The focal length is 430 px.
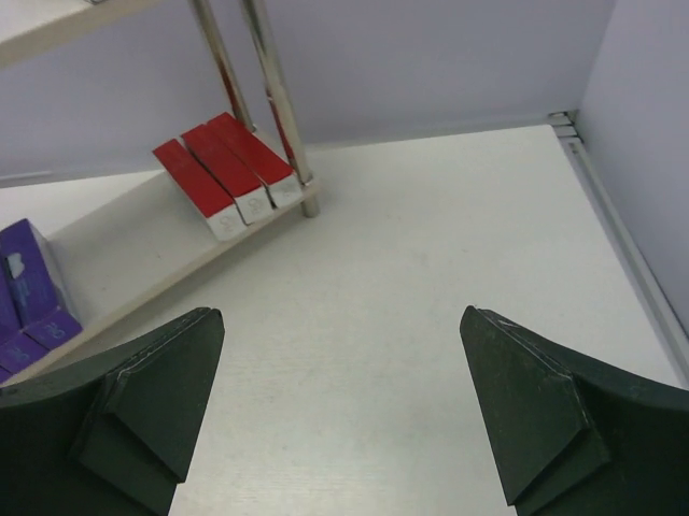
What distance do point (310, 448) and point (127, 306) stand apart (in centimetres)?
26.9

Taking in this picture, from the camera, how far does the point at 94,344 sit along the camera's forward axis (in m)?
0.536

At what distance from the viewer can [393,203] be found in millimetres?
622

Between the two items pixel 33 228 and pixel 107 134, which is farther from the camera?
pixel 107 134

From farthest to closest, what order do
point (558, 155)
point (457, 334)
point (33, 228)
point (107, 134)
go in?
point (107, 134) > point (558, 155) > point (33, 228) > point (457, 334)

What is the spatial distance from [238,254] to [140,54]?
334mm

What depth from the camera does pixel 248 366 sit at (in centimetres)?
49.2

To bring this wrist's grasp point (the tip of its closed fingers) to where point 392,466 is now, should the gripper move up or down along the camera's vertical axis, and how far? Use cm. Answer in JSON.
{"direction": "down", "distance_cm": 18.4}

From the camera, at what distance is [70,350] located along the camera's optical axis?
1.604 ft

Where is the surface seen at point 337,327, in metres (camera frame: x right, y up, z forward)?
(-0.006, -0.085, 0.507)

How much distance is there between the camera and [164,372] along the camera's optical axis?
105 mm

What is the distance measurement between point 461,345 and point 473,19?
445mm

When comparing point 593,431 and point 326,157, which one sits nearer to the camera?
point 593,431

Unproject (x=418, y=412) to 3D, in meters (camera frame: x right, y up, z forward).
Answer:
(0.078, -0.160, 0.434)

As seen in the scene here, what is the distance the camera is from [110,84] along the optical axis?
65.8cm

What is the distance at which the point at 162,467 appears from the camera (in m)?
0.104

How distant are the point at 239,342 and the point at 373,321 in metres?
0.163

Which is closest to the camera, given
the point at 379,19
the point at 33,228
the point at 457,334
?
the point at 457,334

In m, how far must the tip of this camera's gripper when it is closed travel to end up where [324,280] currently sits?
0.405

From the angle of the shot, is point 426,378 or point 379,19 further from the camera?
point 379,19

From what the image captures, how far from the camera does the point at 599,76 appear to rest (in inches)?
24.51

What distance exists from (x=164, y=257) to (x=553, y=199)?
52.7 centimetres

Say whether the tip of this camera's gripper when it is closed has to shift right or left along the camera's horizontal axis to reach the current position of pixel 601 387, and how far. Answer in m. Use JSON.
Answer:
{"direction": "right", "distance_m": 0.049}

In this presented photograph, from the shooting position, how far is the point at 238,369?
49.1 cm

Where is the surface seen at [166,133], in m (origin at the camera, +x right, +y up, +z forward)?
(-0.305, 0.213, 0.731)

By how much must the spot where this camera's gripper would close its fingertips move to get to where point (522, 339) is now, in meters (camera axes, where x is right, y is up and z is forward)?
(0.048, -0.002, -0.043)

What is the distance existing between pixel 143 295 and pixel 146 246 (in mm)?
72
